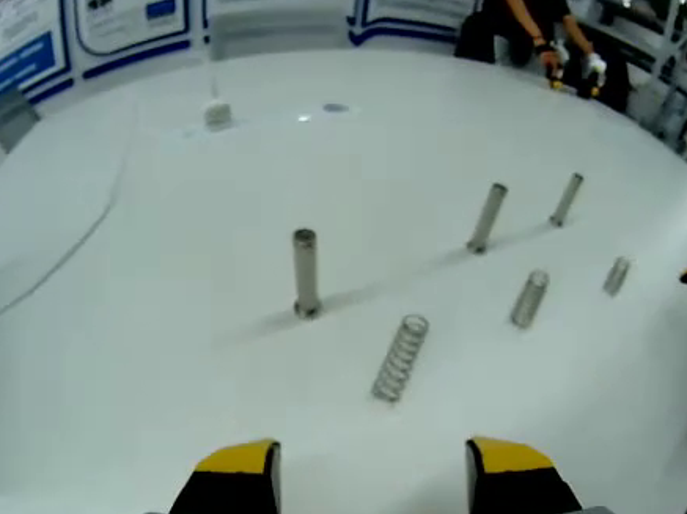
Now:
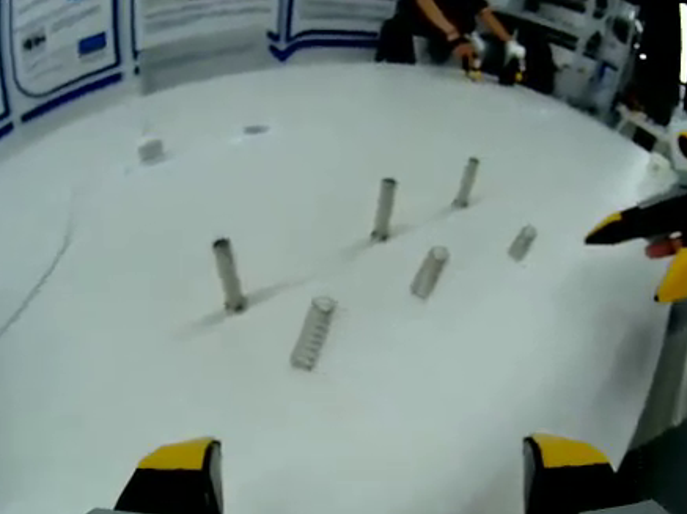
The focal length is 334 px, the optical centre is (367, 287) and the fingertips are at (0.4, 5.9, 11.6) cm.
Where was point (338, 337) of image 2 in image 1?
[426, 362]
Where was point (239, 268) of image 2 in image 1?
[319, 265]
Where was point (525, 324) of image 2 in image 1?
[617, 368]
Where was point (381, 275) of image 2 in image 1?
[474, 294]
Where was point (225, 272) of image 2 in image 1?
[303, 269]
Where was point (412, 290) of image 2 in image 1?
[511, 317]
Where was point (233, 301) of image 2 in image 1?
[305, 303]
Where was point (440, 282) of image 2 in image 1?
[540, 311]
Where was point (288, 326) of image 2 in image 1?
[370, 343]
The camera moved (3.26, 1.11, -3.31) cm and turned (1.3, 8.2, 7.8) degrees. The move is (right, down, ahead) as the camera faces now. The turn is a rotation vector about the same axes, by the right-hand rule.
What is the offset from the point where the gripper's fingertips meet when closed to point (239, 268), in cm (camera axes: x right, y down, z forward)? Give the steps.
In image 1: (319, 265)
Lens distortion: too large to triangulate
Depth ≈ 25.3 cm
Right of the camera ≈ -10.2 cm
Down from the camera ≈ -1.5 cm
From the fingertips = (right, down, depth) - fingertips = (-10.2, -1.5, 25.3) - (0.4, 5.9, 11.6) = (-10.6, -7.4, 13.7) cm
Between the fingers? no
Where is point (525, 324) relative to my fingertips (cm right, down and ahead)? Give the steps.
In image 1: (617, 368)
Lens distortion: too large to triangulate
Depth ≈ 24.4 cm
Right of the camera ≈ 12.6 cm
Down from the camera ≈ 3.0 cm
From the fingertips = (right, down, depth) - fingertips = (12.6, 3.0, 24.4) - (0.4, 5.9, 11.6) = (12.2, -2.9, 12.8) cm
Between the fingers? no
